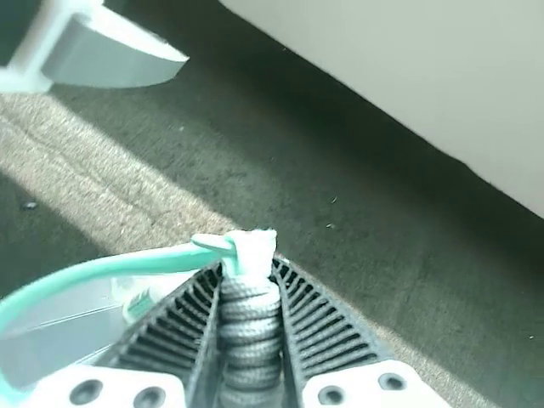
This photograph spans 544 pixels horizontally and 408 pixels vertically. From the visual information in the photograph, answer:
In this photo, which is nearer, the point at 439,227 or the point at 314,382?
the point at 314,382

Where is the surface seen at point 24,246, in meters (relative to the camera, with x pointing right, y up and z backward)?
(-0.221, -0.036, -0.329)

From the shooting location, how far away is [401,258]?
41.7 centimetres

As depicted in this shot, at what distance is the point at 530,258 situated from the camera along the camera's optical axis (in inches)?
18.08

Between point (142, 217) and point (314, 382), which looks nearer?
point (314, 382)

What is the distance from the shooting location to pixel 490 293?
428mm

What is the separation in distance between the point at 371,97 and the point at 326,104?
6.1 cm

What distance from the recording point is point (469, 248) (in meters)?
0.445

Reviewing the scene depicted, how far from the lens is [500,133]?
0.440 metres

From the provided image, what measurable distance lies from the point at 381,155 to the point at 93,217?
12.69 inches

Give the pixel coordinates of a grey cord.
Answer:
[248, 318]

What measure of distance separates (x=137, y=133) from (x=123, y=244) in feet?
0.391

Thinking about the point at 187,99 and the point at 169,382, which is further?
the point at 187,99

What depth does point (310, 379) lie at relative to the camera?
3.07 inches

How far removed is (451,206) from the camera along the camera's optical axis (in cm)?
46.2

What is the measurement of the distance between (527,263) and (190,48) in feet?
1.552

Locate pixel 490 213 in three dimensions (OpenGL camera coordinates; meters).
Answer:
(0.254, -0.012, -0.471)

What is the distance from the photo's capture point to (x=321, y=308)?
0.334 feet
